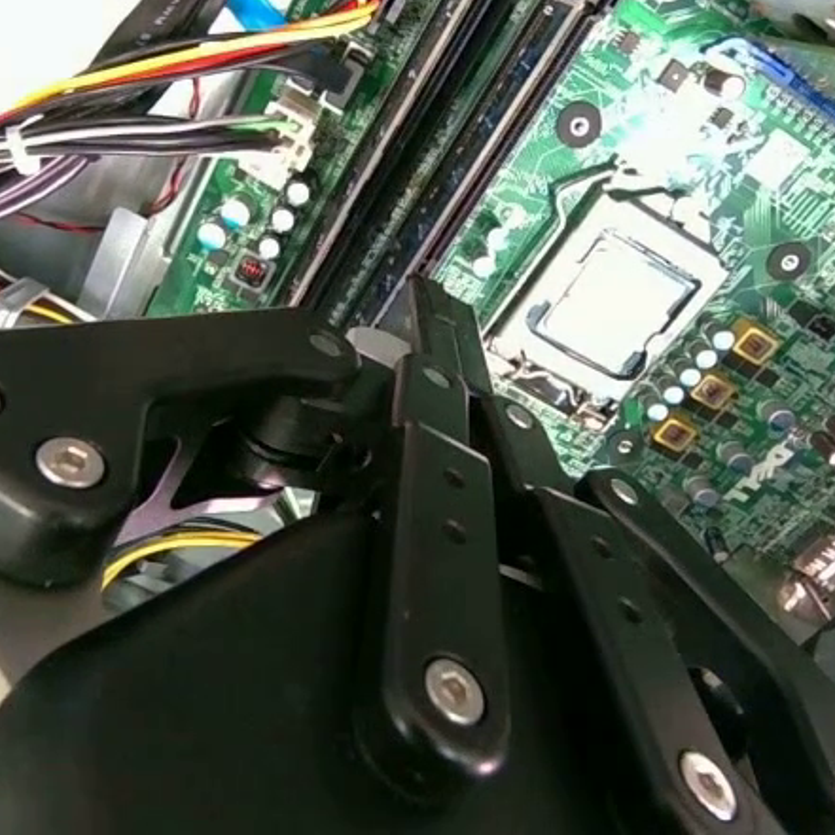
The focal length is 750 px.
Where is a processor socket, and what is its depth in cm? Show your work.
Location: (604, 300)
Opposite edges: (548, 372), (669, 224)
Size in pixels = sqrt((669 - 548)**2 + (372 - 224)**2) = 191 px
True size ~ 5.4 cm
Distance from the camera = focal length * true size / size in pixels = 750 * 5.4 / 191 = 21.2 cm
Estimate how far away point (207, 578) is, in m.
0.074
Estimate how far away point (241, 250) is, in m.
0.213
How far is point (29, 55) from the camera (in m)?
0.212
